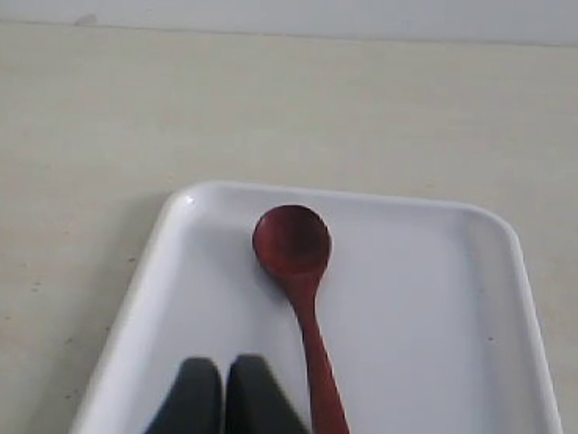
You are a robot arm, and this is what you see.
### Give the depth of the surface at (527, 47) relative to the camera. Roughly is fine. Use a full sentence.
The z-distance from the camera to the surface at (527, 47) is 66 centimetres.

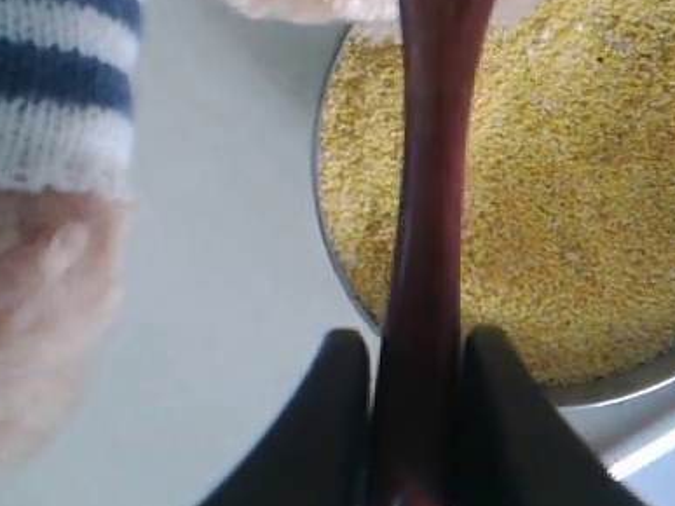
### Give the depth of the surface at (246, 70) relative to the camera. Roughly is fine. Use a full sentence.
The z-distance from the camera to the surface at (246, 70) is 29 centimetres.

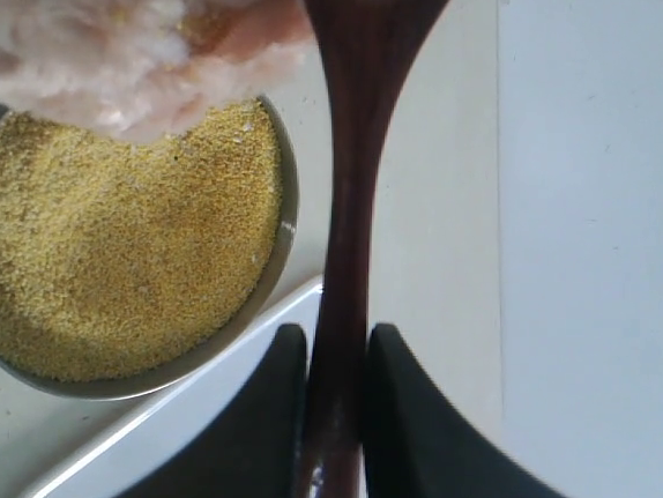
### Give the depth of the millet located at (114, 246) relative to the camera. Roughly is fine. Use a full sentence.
The z-distance from the camera to the millet located at (114, 246) is 25 centimetres.

